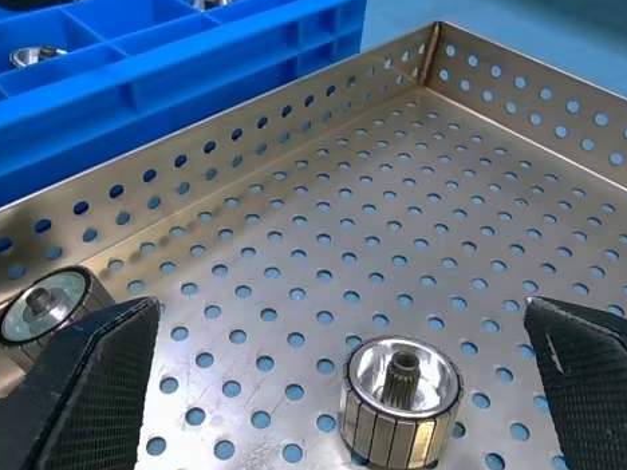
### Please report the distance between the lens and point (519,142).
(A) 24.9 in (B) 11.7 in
B

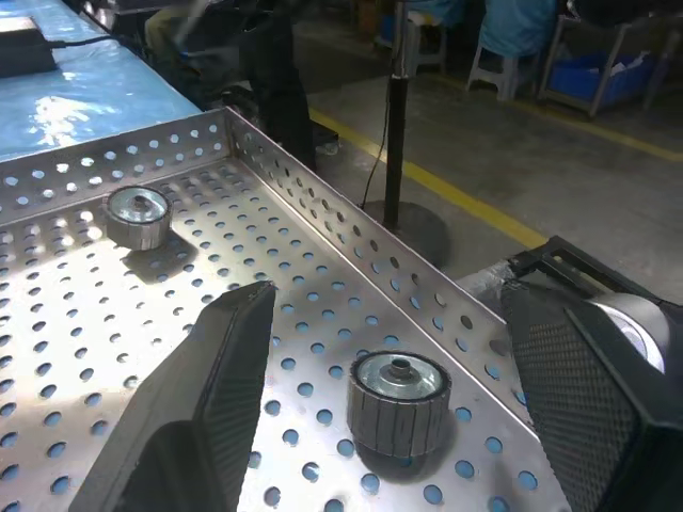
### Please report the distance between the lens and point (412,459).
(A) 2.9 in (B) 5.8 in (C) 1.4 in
B

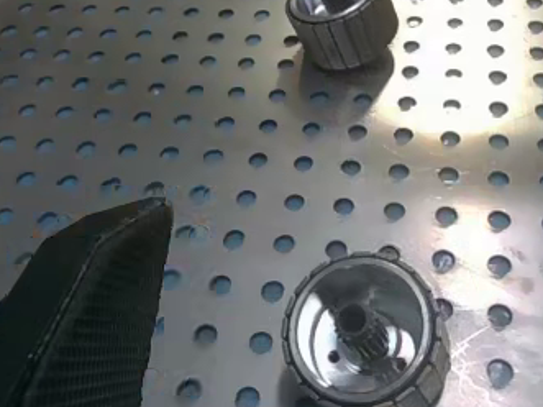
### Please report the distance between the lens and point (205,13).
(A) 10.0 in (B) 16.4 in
A

